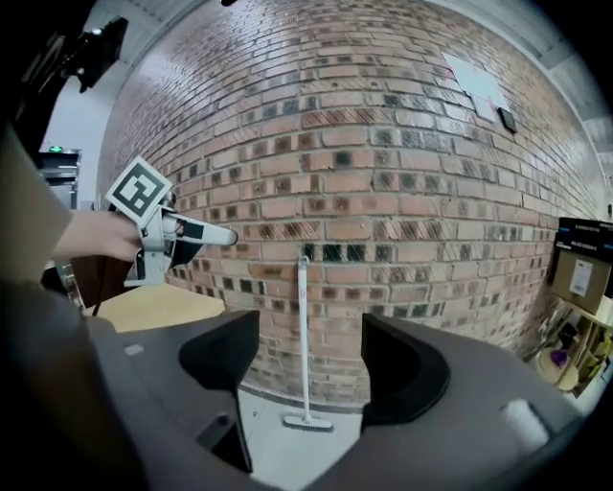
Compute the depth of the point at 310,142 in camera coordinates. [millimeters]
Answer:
330 millimeters.
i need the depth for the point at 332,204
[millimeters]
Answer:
349 millimeters.
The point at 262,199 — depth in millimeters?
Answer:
386 millimeters.
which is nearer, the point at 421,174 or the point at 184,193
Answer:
The point at 421,174.
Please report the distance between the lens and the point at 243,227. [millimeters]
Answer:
413 millimeters.
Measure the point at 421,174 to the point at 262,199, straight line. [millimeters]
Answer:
425 millimeters.
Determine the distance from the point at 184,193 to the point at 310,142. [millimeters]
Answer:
512 millimeters.
